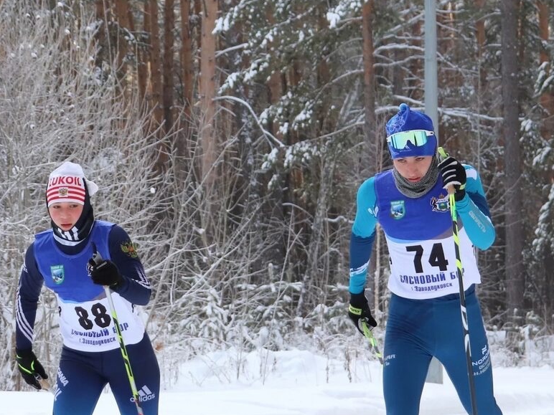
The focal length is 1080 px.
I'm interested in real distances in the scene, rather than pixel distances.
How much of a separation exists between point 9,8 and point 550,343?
14716mm

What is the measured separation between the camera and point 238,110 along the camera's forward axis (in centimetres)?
2706

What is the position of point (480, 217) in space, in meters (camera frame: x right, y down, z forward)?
(1.08, 0.05, 5.74)

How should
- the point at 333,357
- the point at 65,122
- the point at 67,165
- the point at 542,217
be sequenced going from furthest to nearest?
the point at 542,217 → the point at 333,357 → the point at 65,122 → the point at 67,165

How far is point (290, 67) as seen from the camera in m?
24.6

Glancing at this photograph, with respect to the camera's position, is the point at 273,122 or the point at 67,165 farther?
the point at 273,122

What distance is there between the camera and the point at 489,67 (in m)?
28.1

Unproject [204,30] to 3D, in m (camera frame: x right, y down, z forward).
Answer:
(-1.38, -3.40, 20.69)

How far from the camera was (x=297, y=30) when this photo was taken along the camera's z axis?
2114 cm

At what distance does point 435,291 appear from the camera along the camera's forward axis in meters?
5.89

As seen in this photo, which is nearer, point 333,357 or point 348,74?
point 333,357

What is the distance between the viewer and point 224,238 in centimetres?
1729

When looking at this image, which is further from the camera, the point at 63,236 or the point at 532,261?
the point at 532,261

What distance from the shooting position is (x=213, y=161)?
61.0 feet

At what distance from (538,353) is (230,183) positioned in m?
6.74

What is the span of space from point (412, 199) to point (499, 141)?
21.4 m

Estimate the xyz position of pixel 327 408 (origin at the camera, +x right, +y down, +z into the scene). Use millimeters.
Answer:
(503, 1992, 10760)

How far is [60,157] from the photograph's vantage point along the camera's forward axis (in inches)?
558

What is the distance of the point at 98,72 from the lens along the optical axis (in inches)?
603

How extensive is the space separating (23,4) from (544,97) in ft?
66.5

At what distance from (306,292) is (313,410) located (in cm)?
964

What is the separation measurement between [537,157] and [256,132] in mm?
7185

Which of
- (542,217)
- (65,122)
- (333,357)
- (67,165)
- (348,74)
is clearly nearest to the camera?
(67,165)
